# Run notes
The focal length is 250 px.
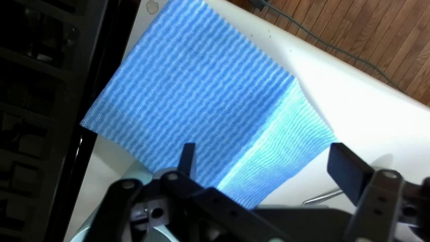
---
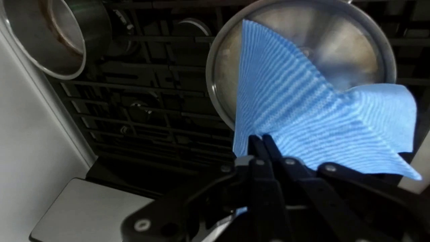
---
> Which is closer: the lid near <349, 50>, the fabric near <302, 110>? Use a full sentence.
Looking at the lid near <349, 50> and the fabric near <302, 110>, the camera sits closer to the fabric.
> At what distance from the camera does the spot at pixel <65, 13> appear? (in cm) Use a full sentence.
As far as I can tell, the spot at pixel <65, 13> is 44.0cm from the camera.
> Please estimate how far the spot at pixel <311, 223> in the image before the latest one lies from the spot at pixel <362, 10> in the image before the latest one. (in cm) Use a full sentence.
The vector from the spot at pixel <311, 223> in the image before the latest one to the spot at pixel <362, 10> in the image before the latest one has a length of 134.0cm.
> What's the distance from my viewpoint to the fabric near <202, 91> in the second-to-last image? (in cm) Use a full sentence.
The distance from the camera to the fabric near <202, 91> in the second-to-last image comes out to 23.3cm.
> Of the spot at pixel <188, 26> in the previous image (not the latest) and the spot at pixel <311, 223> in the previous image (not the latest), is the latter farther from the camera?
No.
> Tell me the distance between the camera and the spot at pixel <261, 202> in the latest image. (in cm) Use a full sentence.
Looking through the camera, the spot at pixel <261, 202> in the latest image is about 8.9cm away.
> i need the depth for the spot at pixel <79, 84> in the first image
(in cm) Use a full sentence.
The depth at the spot at pixel <79, 84> in the first image is 23.3cm.
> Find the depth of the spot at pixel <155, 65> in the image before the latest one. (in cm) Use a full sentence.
The distance from the camera to the spot at pixel <155, 65> in the image before the latest one comes out to 22.6cm.
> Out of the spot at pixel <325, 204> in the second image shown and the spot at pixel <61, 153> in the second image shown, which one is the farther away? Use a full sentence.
From the camera's viewpoint, the farther of the spot at pixel <325, 204> in the second image shown and the spot at pixel <61, 153> in the second image shown is the spot at pixel <61, 153> in the second image shown.
